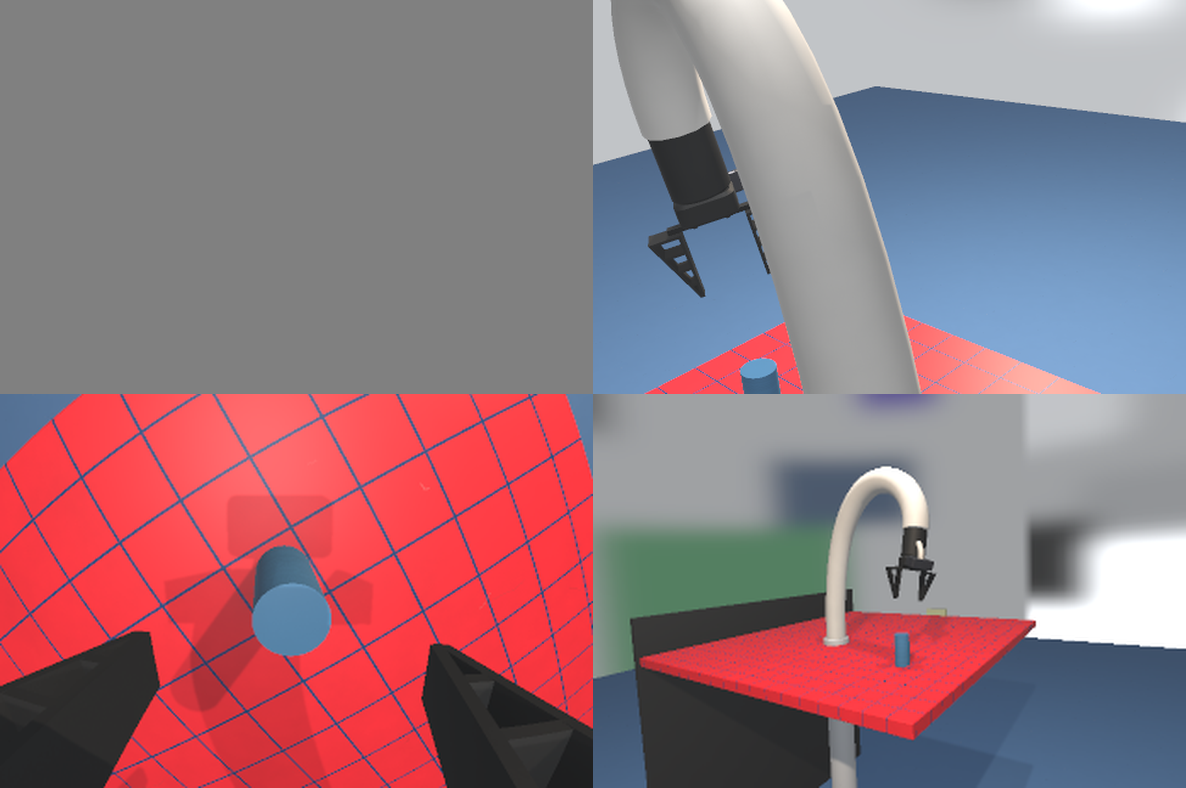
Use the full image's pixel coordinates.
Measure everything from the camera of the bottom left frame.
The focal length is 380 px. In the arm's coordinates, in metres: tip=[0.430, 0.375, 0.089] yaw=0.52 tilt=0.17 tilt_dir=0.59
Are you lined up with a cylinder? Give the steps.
Cylinder: at (290, 604)
Spot straight below the gripper: (271, 533)
Offset right in the picture ≈ 0.007 m
Offset up in the picture ≈ -0.019 m
Picture right, in the arm's axes = (cos(yaw), sin(yaw)) = (cos(0.52), sin(0.52)) = (0.868, 0.497)
Picture up, in the arm's axes = (-sin(yaw), cos(yaw)) = (-0.497, 0.868)
Move = offset right × picture right + offset up × picture up = 0.007 × (0.868, 0.497) + (-0.019) × (-0.497, 0.868) = (0.016, -0.013) m
Target = tip + move = (0.430, 0.375) + (0.016, -0.013) = (0.446, 0.362) m
Length of the move = √(0.016² + (-0.013)²) = 0.021 m
Lined up (within 0.02 m)? 0.021 ≥ 0.02, so no
